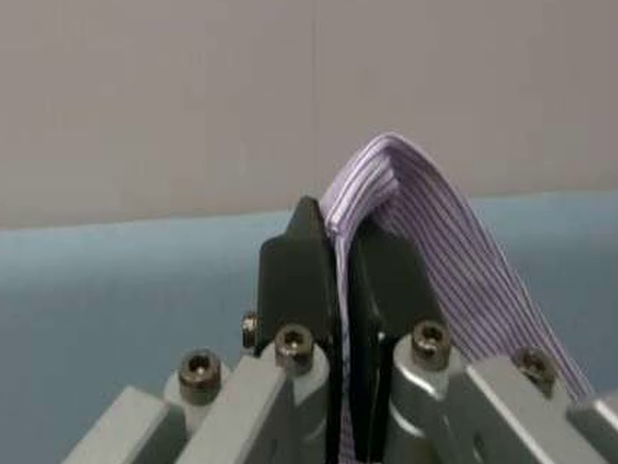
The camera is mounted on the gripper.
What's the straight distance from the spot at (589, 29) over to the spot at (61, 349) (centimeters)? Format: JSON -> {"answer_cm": 77.5}
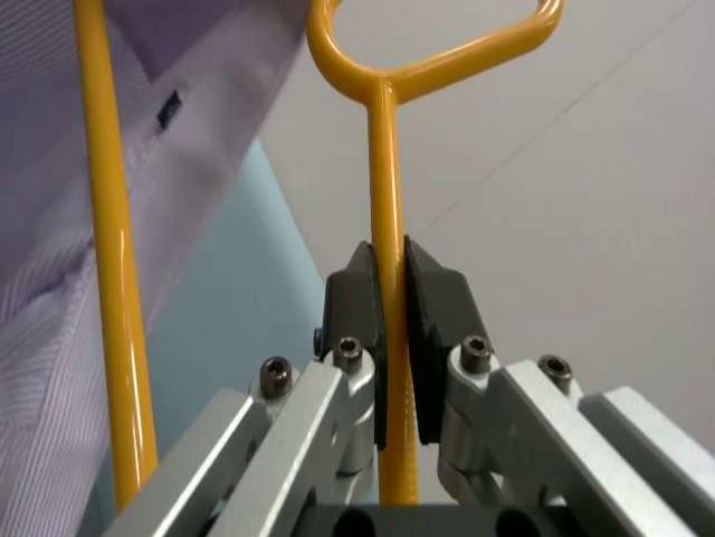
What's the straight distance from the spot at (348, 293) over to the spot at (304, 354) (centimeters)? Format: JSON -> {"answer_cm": 46.9}
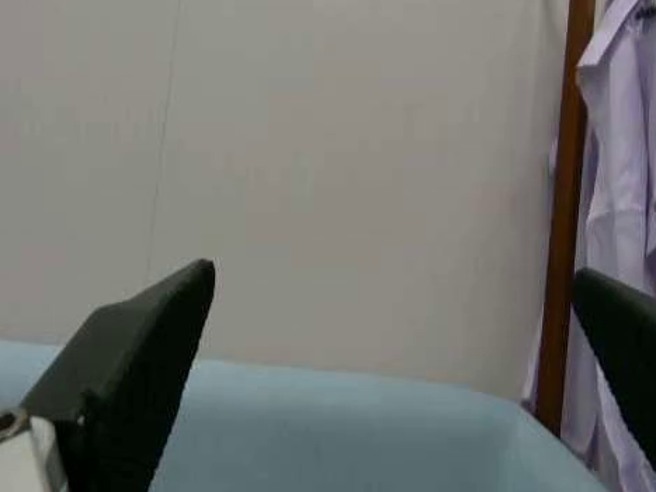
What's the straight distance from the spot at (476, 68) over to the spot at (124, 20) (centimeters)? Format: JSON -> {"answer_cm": 59.7}
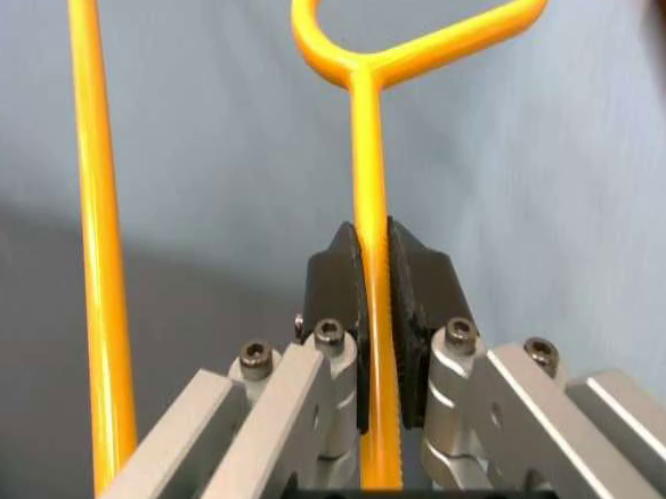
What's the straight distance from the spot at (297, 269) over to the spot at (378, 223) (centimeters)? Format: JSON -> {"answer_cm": 40.0}
